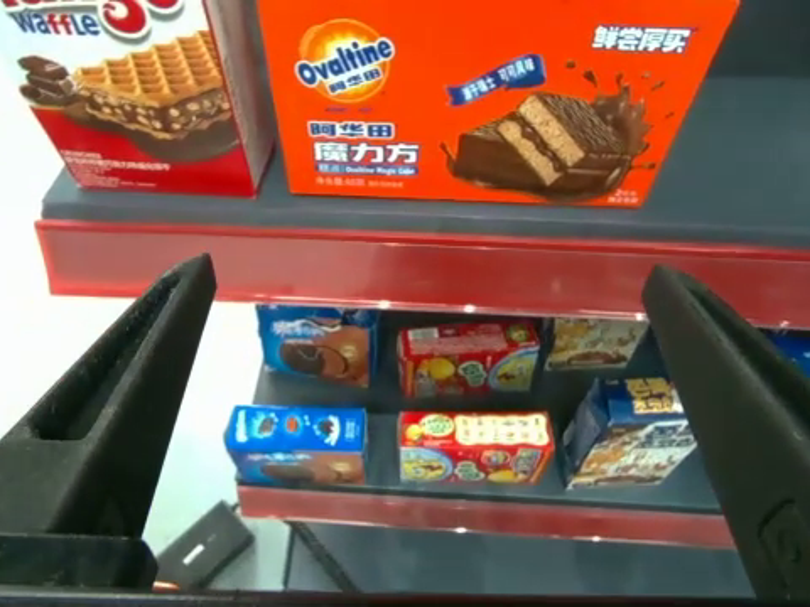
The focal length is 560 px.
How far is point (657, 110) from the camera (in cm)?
22.1
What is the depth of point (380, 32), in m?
0.20
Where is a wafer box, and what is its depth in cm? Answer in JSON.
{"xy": [132, 68], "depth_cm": 21.4}
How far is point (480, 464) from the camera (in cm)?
52.6
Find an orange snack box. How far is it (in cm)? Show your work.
Position in the image: (491, 447)
Edges: (400, 447), (552, 447)
Span in pixels = 552 - 400 = 152 px
Real span ≈ 13.7 cm
Distance = focal length * real span / span in pixels = 560 * 13.7 / 152 = 50.5 cm
